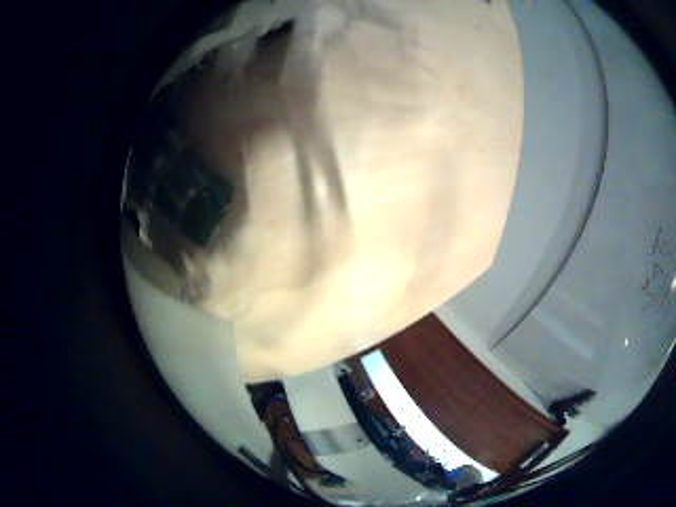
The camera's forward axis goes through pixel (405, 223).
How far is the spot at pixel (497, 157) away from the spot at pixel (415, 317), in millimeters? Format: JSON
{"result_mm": 213}
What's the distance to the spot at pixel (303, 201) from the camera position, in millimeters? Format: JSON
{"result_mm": 68}
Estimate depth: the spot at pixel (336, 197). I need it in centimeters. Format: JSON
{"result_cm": 7.6}
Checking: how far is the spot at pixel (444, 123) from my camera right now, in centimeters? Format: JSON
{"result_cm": 9.2}
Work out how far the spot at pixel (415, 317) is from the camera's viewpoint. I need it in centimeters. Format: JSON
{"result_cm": 18.7}
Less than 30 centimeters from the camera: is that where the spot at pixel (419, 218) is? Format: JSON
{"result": true}
